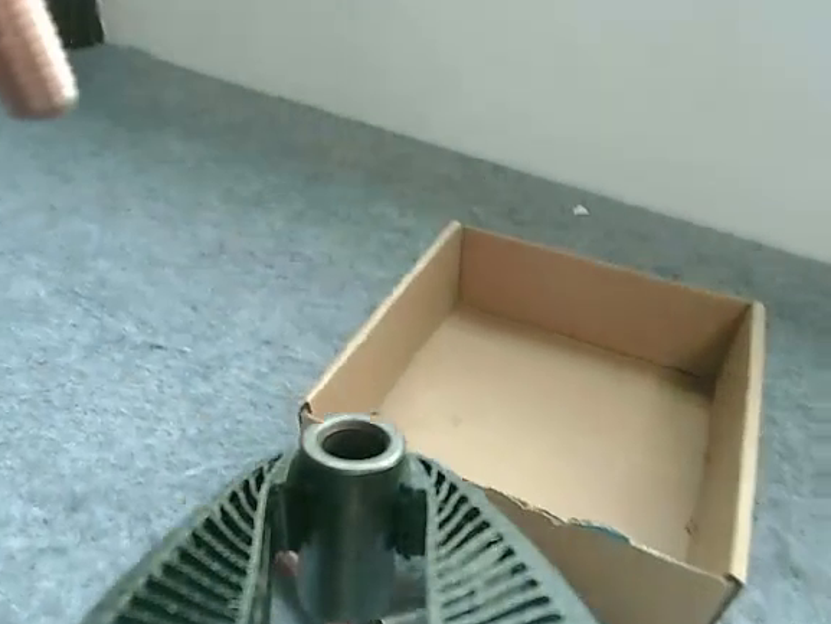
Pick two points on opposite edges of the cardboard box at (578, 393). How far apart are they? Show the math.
Real size ≈ 16.3 cm
Edge pixels: (404, 279), (751, 508)
Apparent size = √((751 − 404)² + (508 − 279)²) = 416 px
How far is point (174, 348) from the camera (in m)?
0.341
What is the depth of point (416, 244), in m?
0.420
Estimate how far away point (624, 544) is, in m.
0.198
